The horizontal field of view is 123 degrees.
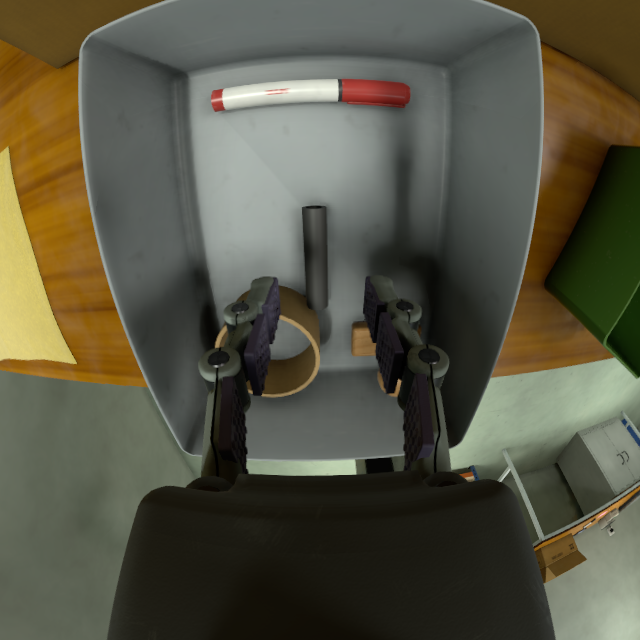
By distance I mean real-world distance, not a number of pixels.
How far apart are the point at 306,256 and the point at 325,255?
0.014 metres

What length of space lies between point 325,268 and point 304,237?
0.029 meters

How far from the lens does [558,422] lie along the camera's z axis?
1.779 metres

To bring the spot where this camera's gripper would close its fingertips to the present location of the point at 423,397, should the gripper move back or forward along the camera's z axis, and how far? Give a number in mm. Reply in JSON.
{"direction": "back", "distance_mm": 58}

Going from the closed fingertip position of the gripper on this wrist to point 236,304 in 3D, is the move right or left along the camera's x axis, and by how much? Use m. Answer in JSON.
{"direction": "left", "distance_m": 0.037}

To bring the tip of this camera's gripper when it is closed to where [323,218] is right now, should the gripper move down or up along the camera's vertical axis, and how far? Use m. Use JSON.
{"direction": "up", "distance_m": 0.069}

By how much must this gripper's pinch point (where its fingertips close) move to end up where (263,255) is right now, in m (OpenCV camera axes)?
(-0.046, -0.049, 0.092)

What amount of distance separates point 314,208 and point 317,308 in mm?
79

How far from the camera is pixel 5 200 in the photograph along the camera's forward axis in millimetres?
180

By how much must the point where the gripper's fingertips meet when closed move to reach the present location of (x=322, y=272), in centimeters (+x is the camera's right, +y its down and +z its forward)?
(0.1, -3.3, 8.2)

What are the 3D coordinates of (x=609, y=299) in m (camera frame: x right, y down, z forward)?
(0.236, -0.017, 0.160)

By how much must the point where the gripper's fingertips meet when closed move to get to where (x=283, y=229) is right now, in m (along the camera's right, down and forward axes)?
(-0.029, -0.067, 0.082)

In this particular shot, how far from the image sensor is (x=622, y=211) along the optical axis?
0.152 meters

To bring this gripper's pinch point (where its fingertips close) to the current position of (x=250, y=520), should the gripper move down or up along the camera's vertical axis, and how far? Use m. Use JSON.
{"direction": "down", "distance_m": 0.037}

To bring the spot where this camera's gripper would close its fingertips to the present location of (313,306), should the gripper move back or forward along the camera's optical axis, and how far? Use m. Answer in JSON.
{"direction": "forward", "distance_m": 0.096}

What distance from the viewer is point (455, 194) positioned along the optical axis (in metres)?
0.192

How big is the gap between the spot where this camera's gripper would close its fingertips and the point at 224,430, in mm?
79

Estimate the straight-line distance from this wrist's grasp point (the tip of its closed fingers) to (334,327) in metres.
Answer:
0.129

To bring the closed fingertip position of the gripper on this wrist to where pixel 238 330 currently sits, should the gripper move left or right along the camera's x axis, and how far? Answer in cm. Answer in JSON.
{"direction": "left", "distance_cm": 3.3}

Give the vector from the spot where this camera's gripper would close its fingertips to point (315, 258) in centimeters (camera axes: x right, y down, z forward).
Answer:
(-0.4, -4.2, 7.5)
